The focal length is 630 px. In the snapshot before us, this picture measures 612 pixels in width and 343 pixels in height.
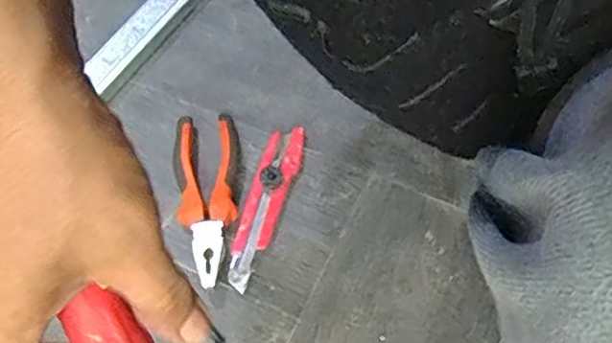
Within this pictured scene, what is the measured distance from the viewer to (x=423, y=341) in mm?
504

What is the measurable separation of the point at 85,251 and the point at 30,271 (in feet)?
0.061

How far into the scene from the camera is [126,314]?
0.826 ft

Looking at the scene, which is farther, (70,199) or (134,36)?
(134,36)

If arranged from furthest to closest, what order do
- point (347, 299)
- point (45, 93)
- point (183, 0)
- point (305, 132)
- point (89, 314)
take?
point (183, 0) > point (305, 132) > point (347, 299) > point (89, 314) > point (45, 93)

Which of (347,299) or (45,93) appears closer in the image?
(45,93)

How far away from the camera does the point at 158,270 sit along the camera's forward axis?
0.233 metres

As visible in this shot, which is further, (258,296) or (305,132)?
(305,132)

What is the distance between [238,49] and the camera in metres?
0.670

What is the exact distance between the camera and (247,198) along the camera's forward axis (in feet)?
1.851

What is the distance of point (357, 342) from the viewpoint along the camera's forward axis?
50.6cm

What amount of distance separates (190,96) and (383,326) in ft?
0.972

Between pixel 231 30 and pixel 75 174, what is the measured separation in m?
0.497

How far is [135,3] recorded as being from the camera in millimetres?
685

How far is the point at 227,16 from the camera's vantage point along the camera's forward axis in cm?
69.4

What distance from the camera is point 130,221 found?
22.4 centimetres

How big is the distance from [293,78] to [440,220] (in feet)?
0.679

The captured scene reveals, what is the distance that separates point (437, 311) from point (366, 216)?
0.343 feet

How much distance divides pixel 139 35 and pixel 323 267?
31.4 centimetres

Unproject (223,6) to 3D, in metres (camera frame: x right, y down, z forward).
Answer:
(-0.091, -0.184, 0.703)

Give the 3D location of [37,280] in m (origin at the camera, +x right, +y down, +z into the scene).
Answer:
(-0.091, 0.037, 0.215)

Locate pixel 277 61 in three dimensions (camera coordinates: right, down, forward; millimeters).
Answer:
(-29, -113, 652)

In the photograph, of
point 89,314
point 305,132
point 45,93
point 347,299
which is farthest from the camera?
point 305,132
